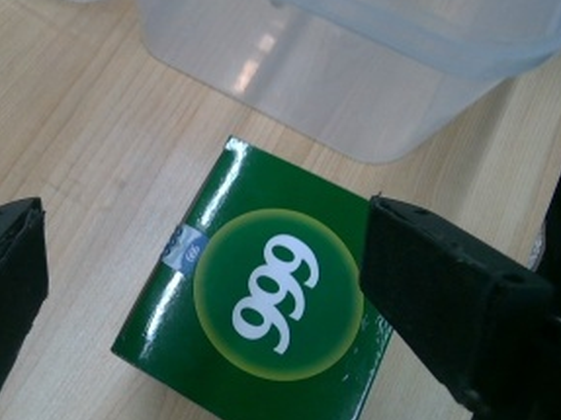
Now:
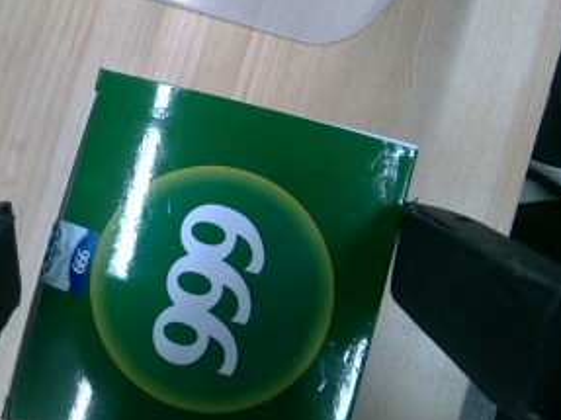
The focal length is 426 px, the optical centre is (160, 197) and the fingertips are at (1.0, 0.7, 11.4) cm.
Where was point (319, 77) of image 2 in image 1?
[360, 186]
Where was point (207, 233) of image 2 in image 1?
[282, 253]
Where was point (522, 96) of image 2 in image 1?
[516, 236]
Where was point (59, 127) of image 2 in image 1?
[155, 177]
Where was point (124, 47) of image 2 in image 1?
[216, 132]
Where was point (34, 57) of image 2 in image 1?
[147, 123]
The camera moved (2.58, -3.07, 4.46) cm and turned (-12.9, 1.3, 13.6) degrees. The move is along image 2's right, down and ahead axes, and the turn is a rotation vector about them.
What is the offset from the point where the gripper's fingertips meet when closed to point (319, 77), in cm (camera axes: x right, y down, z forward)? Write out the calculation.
In image 1: (360, 186)
Lens distortion: small
Without the rotation = (360, 186) rotated by (12.9, -1.3, -13.6) degrees = (337, 41)
Parallax in y = 41 - 77 = -36 px
Pixels from centre = 41 - 197 = -156 px
Depth = (focal length * move down - pixels from centre * move ahead) / parallax = (426 * (-3.07) - (-156) * 4.46) / (-36) = (-1307.82 - (-695.76)) / (-36) = -612.06 / (-36) = 17.0 cm
Right of the camera = (x - centre x) * depth / focal length = (319 - 160) * 17.0 / 426 = 6.3 cm
Down from the camera = (y - centre y) * depth / focal length = (77 - 197) * 17.0 / 426 = -4.8 cm
From the fingertips = (right, down, depth) - fingertips = (6.3, -4.8, 17.0) - (1.0, 0.7, 11.4) = (5.3, -5.5, 5.6) cm
Would closing now pinch that exact spot? no
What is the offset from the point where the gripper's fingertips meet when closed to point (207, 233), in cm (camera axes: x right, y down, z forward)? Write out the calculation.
In image 1: (282, 253)
Lens distortion: small
Without the rotation = (282, 253) rotated by (12.9, -1.3, -13.6) degrees = (270, 128)
Parallax in y = 128 - 233 = -105 px
Pixels from centre = 128 - 197 = -69 px
Depth = (focal length * move down - pixels from centre * move ahead) / parallax = (426 * (-3.07) - (-69) * 4.46) / (-105) = (-1307.82 - (-307.74)) / (-105) = -1000.08 / (-105) = 9.5 cm
Right of the camera = (x - centre x) * depth / focal length = (207 - 160) * 9.5 / 426 = 1.0 cm
Down from the camera = (y - centre y) * depth / focal length = (233 - 197) * 9.5 / 426 = 0.8 cm
From the fingertips = (right, down, depth) - fingertips = (1.0, 0.8, 9.5) - (1.0, 0.7, 11.4) = (0.0, 0.1, -1.9) cm
Would closing now pinch that exact spot? yes
